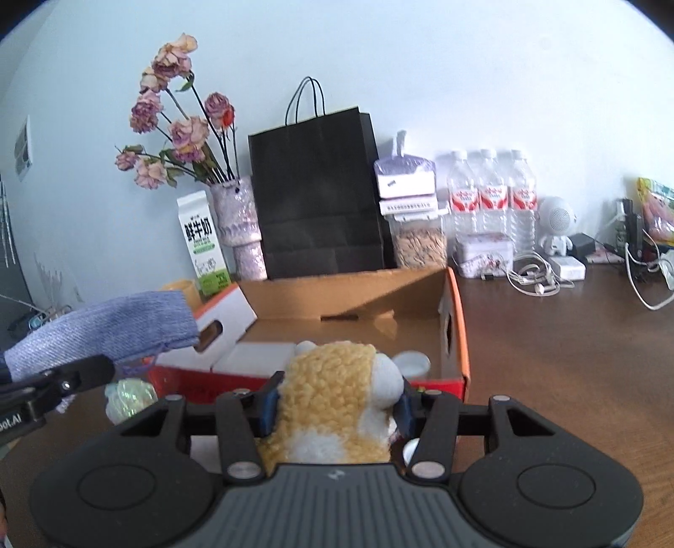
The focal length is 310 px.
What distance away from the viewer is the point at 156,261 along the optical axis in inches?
37.53

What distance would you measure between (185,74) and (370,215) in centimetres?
43.6

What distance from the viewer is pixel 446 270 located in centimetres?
38.9

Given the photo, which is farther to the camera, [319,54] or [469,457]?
[319,54]

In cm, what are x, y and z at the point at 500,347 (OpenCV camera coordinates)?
(19.1, 5.0, 33.2)

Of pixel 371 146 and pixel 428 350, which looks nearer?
pixel 428 350

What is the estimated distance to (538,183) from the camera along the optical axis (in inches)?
20.50

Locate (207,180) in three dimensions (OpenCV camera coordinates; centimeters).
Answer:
(-29.7, -28.3, 63.3)

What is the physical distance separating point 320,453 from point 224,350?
0.369m

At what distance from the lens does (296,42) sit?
0.522 meters

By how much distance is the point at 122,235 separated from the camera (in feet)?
3.161

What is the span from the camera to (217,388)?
26.7cm

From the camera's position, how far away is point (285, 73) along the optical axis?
1.861ft

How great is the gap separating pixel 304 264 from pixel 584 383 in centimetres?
54.4

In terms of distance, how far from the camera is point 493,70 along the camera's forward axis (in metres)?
0.444

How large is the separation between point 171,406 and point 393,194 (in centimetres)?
50.3

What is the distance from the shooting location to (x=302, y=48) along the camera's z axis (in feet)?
1.730

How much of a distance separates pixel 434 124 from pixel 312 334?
47.9 centimetres

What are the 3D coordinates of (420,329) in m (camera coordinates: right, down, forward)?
(0.108, 0.032, 0.401)

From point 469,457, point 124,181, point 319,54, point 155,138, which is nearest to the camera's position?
point 469,457

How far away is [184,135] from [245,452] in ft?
2.035

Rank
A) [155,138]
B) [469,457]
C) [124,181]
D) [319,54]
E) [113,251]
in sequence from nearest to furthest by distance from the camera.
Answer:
[469,457], [319,54], [155,138], [124,181], [113,251]
